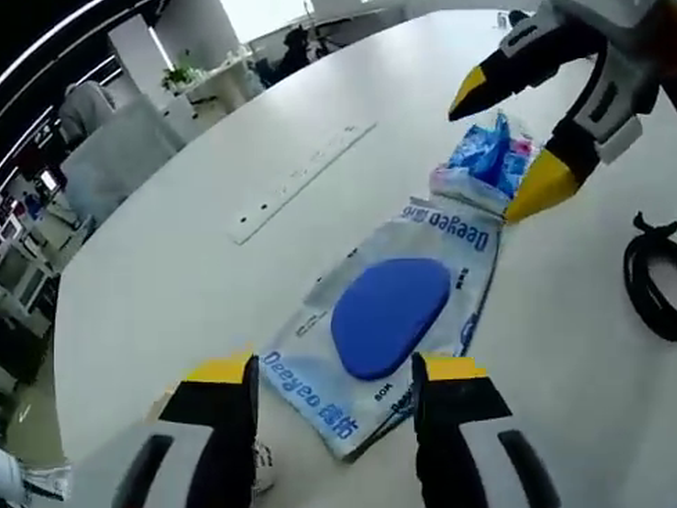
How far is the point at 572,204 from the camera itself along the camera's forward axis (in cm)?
22.4

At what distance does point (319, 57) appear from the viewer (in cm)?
238.9

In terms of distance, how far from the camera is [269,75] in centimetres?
213.3

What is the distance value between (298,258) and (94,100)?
8.312 feet

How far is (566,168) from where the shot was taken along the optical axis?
0.364 ft

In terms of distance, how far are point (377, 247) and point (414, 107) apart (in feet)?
1.035

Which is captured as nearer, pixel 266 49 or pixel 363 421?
pixel 363 421

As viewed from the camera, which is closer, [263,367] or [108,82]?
[263,367]

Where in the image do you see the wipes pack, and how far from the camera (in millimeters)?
(386, 324), 212 millimeters

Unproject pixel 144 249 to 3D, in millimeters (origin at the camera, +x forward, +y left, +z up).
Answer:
(442, 346, 2)

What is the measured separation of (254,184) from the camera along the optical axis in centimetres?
43.8

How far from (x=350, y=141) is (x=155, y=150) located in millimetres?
882

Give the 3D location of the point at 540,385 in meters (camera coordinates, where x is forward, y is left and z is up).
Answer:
(0.151, -0.138, -0.093)

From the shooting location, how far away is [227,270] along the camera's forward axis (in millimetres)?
329

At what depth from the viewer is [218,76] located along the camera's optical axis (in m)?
3.172

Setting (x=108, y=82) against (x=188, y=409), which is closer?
(x=188, y=409)

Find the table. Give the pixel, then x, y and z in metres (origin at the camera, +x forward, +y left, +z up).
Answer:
[201, 252], at (0.370, 0.187, 0.000)

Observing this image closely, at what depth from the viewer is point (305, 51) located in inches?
81.70

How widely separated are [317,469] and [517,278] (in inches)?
8.23
